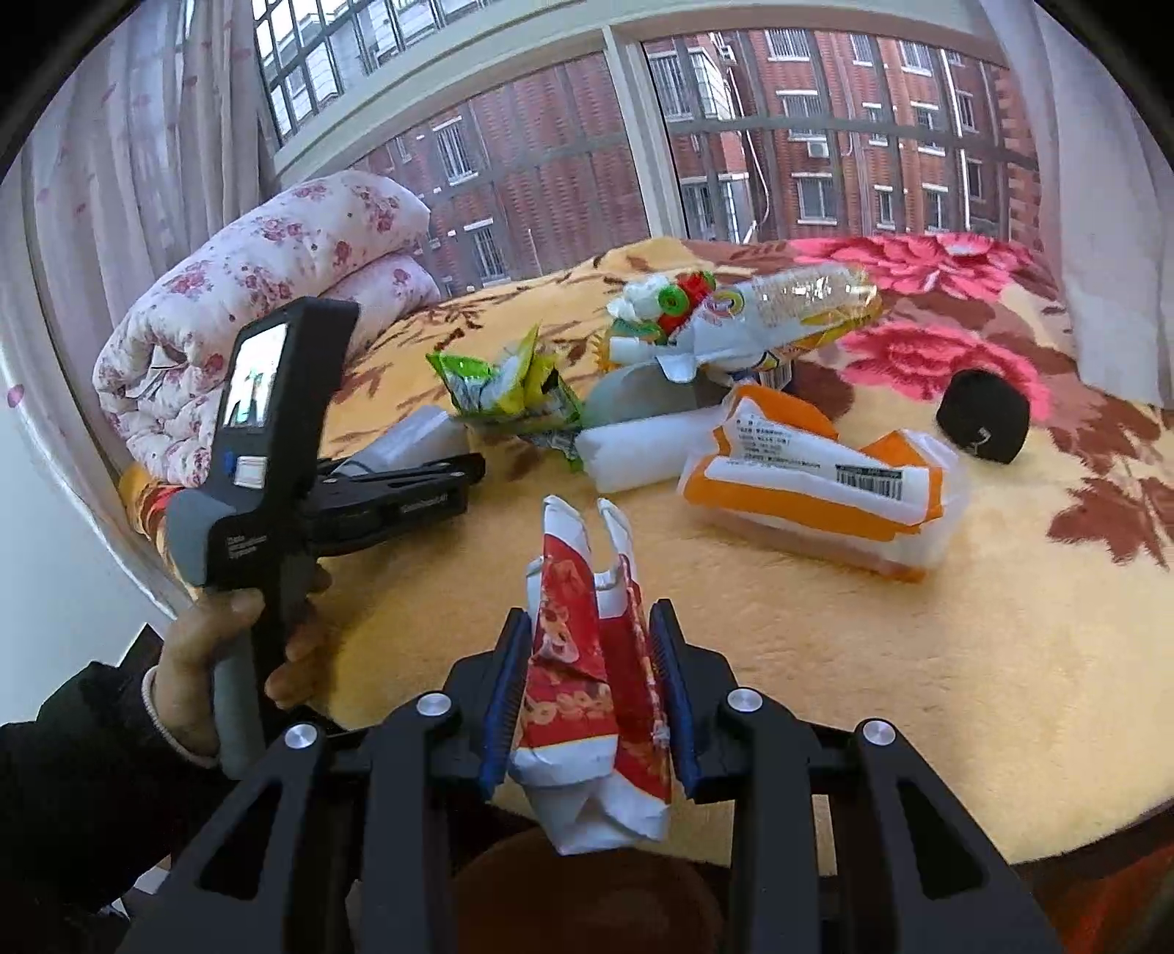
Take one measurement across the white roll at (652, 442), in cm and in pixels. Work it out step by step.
True size ≈ 3.3 cm
Edge pixels: (647, 418), (660, 481)
Apparent size = √((660 - 647)² + (481 - 418)²) = 64 px
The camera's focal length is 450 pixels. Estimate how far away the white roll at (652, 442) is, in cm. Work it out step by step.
Depth = focal length × true size / apparent size = 450 × 3.3 / 64 = 23.2 cm
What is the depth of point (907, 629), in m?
0.123
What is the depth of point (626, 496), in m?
0.219
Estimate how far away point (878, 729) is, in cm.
6.4
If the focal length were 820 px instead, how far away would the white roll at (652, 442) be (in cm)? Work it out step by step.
Depth = focal length × true size / apparent size = 820 × 3.3 / 64 = 42.3 cm
